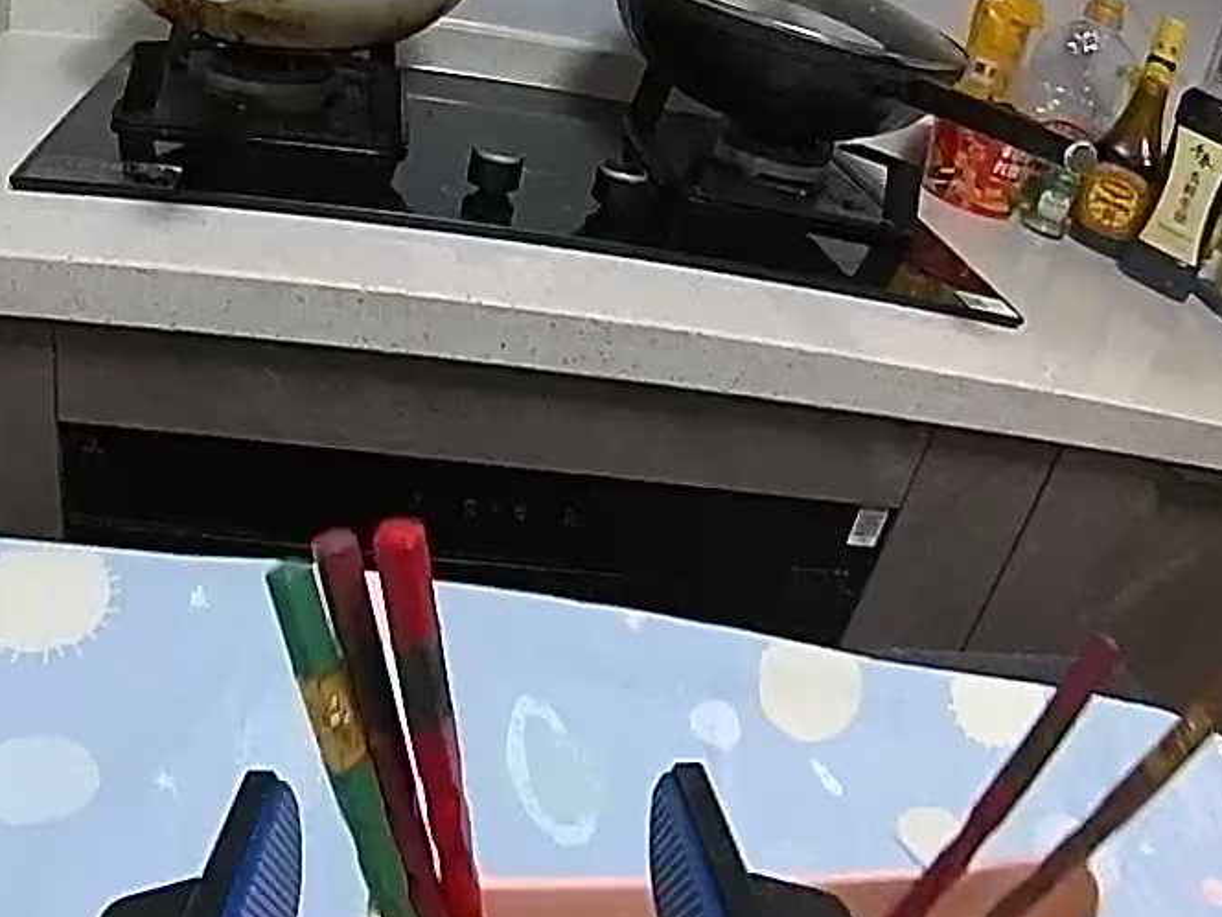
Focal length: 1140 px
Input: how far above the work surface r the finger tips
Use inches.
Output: 9.1 inches
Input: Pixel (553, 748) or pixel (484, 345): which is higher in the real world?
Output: Pixel (484, 345)
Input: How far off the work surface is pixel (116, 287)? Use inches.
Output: 1.3 inches
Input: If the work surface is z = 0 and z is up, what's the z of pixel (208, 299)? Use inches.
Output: 1.3 inches
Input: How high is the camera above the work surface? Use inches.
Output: 13.1 inches
